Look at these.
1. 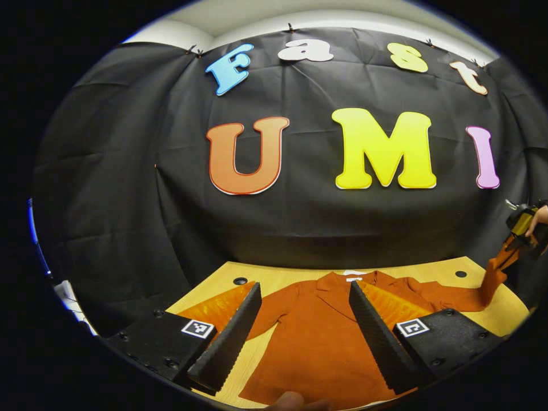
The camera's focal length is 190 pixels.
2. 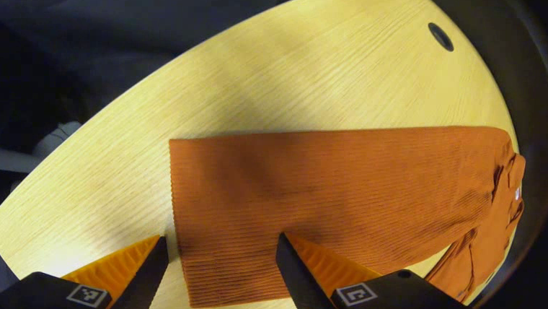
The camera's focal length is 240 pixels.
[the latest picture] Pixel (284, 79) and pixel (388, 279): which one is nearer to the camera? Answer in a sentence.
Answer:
Of pixel (284, 79) and pixel (388, 279), the camera is closer to pixel (388, 279).
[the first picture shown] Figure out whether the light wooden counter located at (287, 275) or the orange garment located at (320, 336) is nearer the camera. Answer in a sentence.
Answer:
Comparing how far the orange garment located at (320, 336) and the light wooden counter located at (287, 275) are from the camera, the nearer is the orange garment.
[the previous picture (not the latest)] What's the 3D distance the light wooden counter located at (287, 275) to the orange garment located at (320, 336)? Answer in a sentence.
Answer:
Between the light wooden counter located at (287, 275) and the orange garment located at (320, 336), the distance is 33.4 centimetres.
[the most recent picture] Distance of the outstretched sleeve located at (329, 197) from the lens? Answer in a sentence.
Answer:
The camera sees the outstretched sleeve located at (329, 197) at a depth of 15.5 centimetres.
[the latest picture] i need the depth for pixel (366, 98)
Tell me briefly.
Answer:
From the lens, pixel (366, 98) is about 17.7 centimetres away.
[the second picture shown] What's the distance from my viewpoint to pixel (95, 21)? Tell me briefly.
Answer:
Along the camera's viewing axis, pixel (95, 21) is 35.7 centimetres out.
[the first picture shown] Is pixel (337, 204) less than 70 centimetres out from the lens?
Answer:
yes
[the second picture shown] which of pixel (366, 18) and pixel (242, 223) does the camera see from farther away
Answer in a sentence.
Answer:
From the camera's viewpoint, the farther of pixel (366, 18) and pixel (242, 223) is pixel (366, 18).
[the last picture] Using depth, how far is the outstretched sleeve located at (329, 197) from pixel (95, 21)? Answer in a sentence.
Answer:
The distance of the outstretched sleeve located at (329, 197) from pixel (95, 21) is about 65.8 centimetres.
